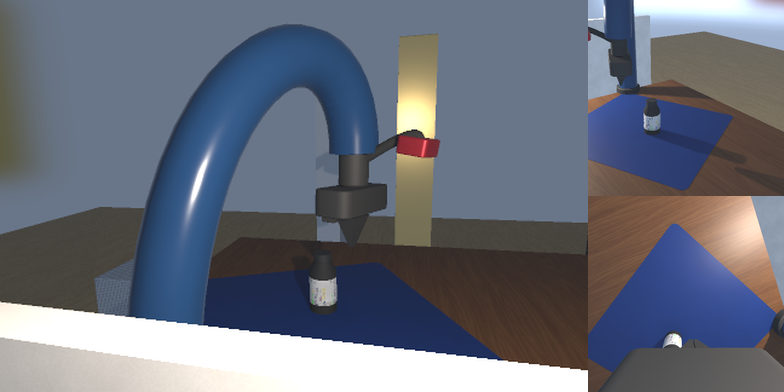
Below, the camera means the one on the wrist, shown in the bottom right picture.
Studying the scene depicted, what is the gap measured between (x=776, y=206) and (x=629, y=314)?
61.2 centimetres

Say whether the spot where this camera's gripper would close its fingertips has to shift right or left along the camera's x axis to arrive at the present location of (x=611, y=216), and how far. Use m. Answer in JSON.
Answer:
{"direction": "left", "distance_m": 0.183}

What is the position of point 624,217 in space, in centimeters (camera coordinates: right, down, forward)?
(-14.5, -17.9, 23.8)

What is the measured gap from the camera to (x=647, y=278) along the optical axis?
25.9 cm

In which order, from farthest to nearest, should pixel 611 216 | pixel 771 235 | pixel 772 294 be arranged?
pixel 771 235 → pixel 772 294 → pixel 611 216

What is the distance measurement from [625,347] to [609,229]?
1.003 feet

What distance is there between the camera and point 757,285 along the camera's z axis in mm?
278

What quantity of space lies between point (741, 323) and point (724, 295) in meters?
0.098

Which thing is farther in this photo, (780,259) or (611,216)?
(780,259)

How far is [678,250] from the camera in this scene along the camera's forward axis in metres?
0.254

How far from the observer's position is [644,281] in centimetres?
26.0

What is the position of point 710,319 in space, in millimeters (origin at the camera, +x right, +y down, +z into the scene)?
(70, 71, 284)

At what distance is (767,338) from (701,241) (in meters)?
0.341

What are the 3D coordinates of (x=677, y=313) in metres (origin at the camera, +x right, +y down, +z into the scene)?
(-0.022, 0.053, 0.277)

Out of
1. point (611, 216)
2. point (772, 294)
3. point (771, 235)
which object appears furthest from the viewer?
point (771, 235)

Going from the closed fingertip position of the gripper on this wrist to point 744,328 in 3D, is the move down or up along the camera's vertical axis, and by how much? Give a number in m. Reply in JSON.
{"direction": "down", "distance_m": 0.034}

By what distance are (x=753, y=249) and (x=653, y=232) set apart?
0.256 m

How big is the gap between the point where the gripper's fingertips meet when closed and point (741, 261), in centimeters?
23.7

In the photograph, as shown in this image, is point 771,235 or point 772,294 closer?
point 772,294

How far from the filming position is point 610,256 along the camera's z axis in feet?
0.814

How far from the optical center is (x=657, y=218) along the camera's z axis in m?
0.242

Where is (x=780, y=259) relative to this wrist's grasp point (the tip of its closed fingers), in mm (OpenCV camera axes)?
(393, -212, 288)

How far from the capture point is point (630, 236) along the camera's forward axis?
24.4cm

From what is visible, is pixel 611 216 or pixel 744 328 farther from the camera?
pixel 744 328

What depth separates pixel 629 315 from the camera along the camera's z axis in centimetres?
27.1

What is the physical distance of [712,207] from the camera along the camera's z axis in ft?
0.801

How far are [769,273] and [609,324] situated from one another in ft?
1.495
